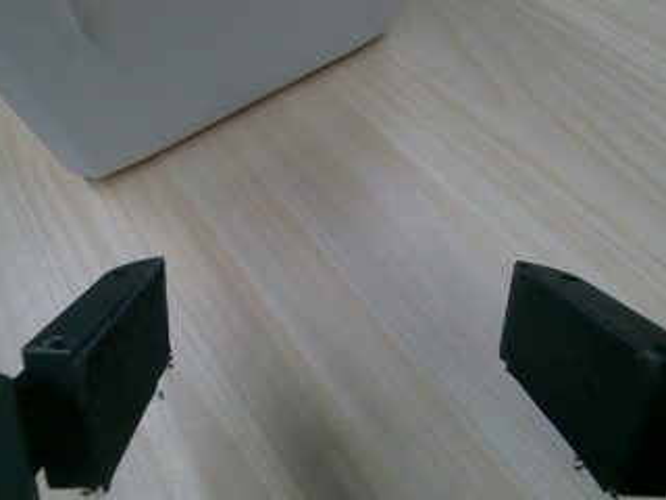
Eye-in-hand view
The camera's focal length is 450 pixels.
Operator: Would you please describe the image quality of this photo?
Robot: The photo is rather soft and slightly grainy, with muted lighting.
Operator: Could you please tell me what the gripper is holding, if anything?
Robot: Nothing; it's empty
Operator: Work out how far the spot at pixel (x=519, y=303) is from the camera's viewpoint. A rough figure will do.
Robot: ~10 cm
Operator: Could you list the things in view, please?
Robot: A pale wood-grain surface, part of a smooth grey container-like object, and two black gripper fingers are in view.
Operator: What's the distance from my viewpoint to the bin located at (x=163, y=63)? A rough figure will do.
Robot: ~14 cm
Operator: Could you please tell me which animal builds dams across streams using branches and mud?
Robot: The beaver
